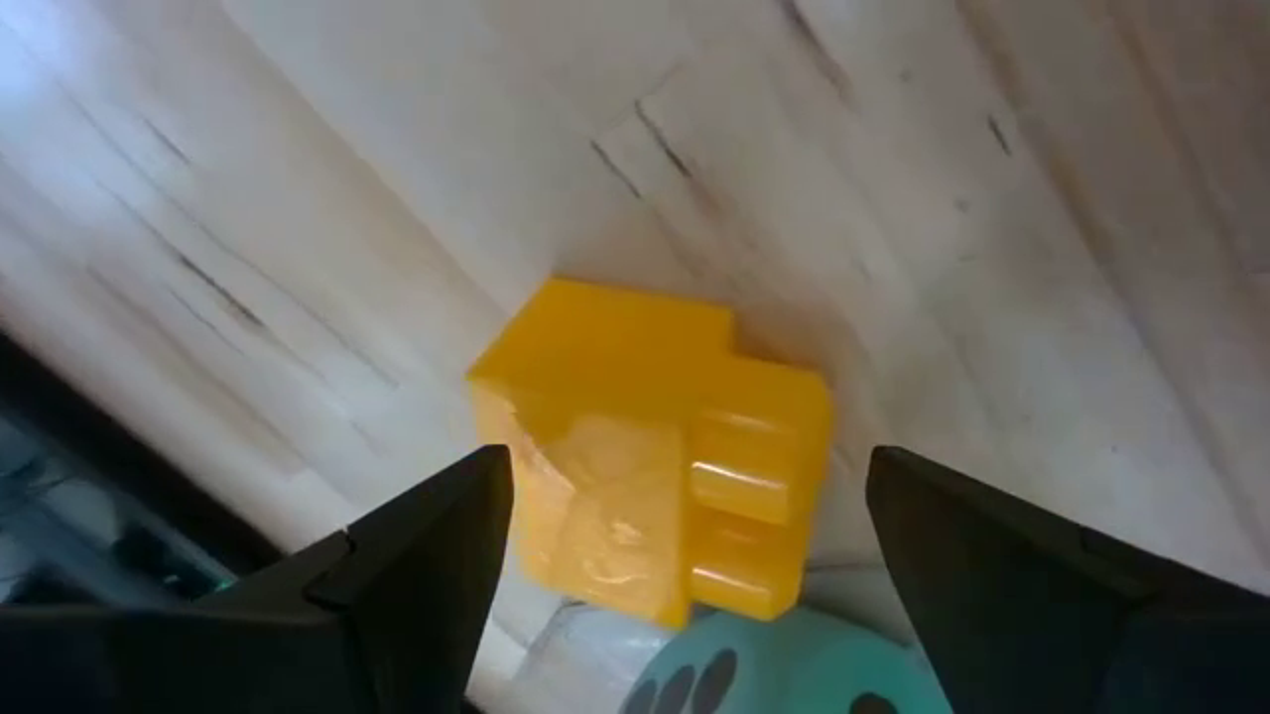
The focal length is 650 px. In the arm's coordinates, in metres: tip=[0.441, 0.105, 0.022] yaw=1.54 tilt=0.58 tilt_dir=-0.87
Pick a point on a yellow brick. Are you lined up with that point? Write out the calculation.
Yellow brick: pixel (653, 473)
Going straight down, the gripper lands at: (698, 475)
Offset right in the picture ≈ -0.006 m
Offset up in the picture ≈ 0.003 m
Picture right, in the arm's axes = (cos(yaw), sin(yaw)) = (cos(1.54), sin(1.54)) = (0.031, 1.000)
Picture up, in the arm's axes = (-sin(yaw), cos(yaw)) = (-1.000, 0.031)
Move = offset right · picture right + offset up · picture up = -0.006 · (0.031, 1.000) + 0.003 · (-1.000, 0.031) = (-0.003, -0.006) m
Target = tip + move = (0.441, 0.105) + (-0.003, -0.006) = (0.438, 0.099) m
Length of the move = √((-0.003)² + (-0.006)²) = 0.007 m
Lined up (within 0.02 m)? 0.007 < 0.02, so yes
